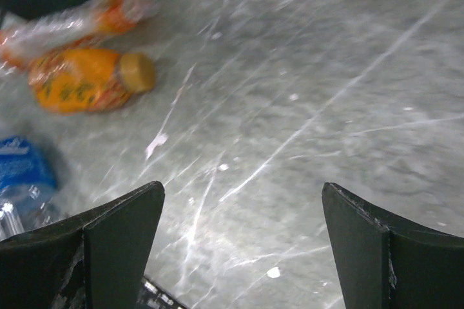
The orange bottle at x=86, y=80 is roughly 6.3 centimeters across.
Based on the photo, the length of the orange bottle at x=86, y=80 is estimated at 12.2 centimeters.
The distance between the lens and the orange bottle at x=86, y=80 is 27.7 centimeters.
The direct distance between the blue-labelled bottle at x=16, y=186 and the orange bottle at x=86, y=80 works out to 13.0 centimeters.
